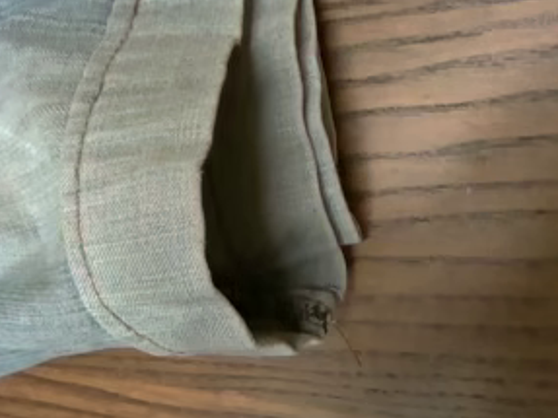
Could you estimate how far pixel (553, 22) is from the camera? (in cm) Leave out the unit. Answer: 15.2
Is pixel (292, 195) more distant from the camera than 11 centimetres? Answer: yep
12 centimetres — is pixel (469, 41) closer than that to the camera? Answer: nope
